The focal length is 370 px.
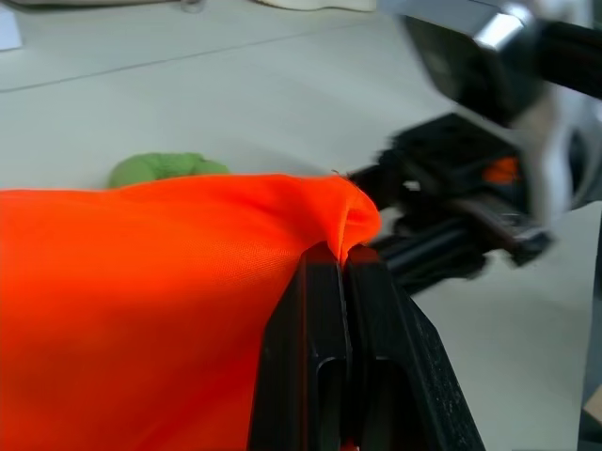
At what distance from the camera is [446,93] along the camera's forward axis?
0.402 feet

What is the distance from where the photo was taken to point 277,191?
11.3cm

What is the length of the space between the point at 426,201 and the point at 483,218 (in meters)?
0.025

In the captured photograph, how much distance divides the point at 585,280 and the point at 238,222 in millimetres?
255

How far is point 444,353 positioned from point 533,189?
0.314 ft

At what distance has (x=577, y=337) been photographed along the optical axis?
0.679 feet

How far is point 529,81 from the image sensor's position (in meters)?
0.104

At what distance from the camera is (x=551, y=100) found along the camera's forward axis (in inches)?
4.34

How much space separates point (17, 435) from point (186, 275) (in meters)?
0.081

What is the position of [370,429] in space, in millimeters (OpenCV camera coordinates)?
(12, 35, 62)

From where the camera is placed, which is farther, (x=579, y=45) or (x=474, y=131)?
(x=474, y=131)

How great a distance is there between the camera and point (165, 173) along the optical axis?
20.0 cm

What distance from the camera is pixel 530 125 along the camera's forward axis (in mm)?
119

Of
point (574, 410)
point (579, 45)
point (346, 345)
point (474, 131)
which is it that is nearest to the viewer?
point (346, 345)

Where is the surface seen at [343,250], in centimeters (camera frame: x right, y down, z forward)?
(1.0, 0.5, 8.4)

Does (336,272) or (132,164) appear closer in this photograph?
(336,272)

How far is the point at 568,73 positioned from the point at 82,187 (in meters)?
0.214

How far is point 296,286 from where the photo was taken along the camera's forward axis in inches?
2.88

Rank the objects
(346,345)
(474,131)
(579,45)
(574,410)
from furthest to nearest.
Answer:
1. (574,410)
2. (474,131)
3. (579,45)
4. (346,345)

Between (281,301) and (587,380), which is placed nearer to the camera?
(281,301)

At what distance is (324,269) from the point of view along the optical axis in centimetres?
7.5

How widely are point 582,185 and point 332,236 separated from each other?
0.110 meters

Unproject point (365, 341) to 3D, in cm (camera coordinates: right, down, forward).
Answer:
(1.1, 1.9, 6.1)
